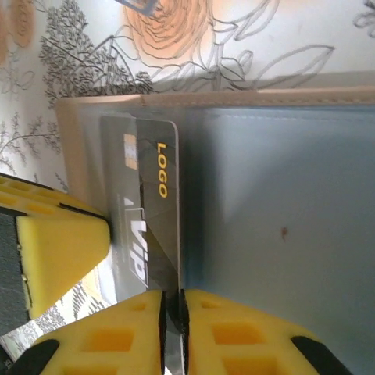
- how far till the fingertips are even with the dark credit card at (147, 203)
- 0.015 m
